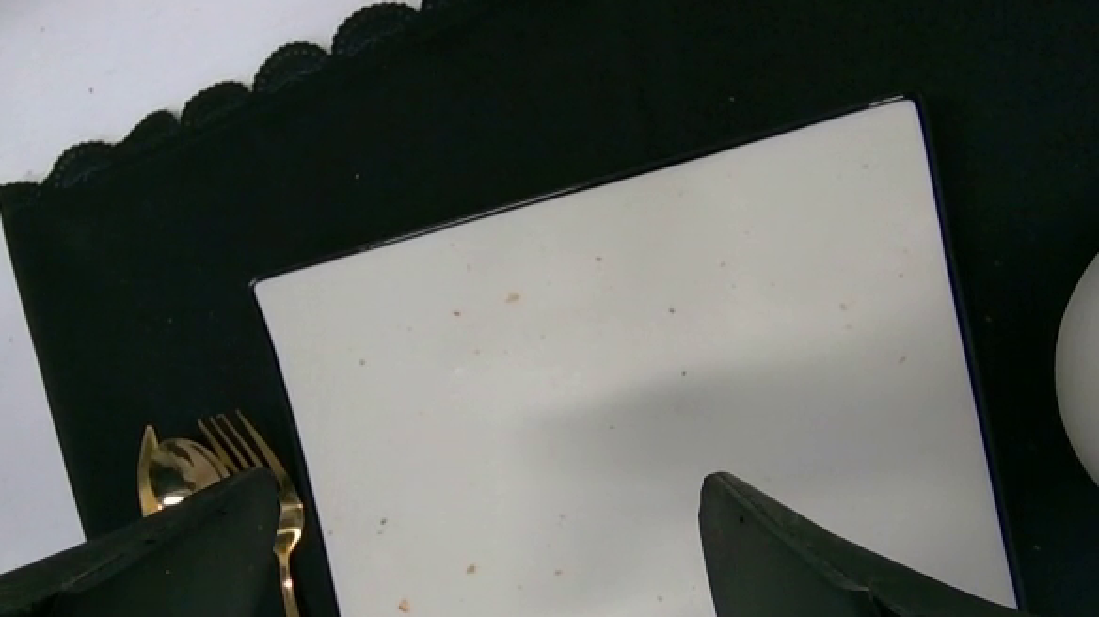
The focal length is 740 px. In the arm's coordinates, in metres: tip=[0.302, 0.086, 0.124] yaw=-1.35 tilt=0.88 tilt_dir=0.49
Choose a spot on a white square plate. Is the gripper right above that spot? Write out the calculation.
White square plate: at (524, 380)
Where the gripper would land: (588, 444)
Error right in the picture ≈ -0.021 m
Error up in the picture ≈ 0.020 m
Picture right, in the arm's axes = (cos(yaw), sin(yaw)) = (cos(-1.35), sin(-1.35)) = (0.219, -0.976)
Picture up, in the arm's axes = (-sin(yaw), cos(yaw)) = (0.976, 0.219)
Move = error right × picture right + error up × picture up = -0.021 × (0.219, -0.976) + 0.020 × (0.976, 0.219) = (0.015, 0.025) m
New position = tip + move = (0.302, 0.086) + (0.015, 0.025) = (0.317, 0.111) m
Length of the move = √(0.015² + 0.025²) = 0.029 m
Lined up (within 0.02 m)? 0.029 ≥ 0.02, so no
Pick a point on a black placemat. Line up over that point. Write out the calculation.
Black placemat: at (554, 70)
Where the gripper would land: (588, 444)
Error right in the picture ≈ -0.012 m
Error up in the picture ≈ 0.123 m
Picture right, in the arm's axes = (cos(yaw), sin(yaw)) = (cos(-1.35), sin(-1.35)) = (0.219, -0.976)
Picture up, in the arm's axes = (-sin(yaw), cos(yaw)) = (0.976, 0.219)
Move = error right × picture right + error up × picture up = -0.012 × (0.219, -0.976) + 0.123 × (0.976, 0.219) = (0.117, 0.039) m
New position = tip + move = (0.302, 0.086) + (0.117, 0.039) = (0.419, 0.125) m
Length of the move = √(0.117² + 0.039²) = 0.123 m
Lined up already (within 0.02 m)? 0.123 ≥ 0.02, so no
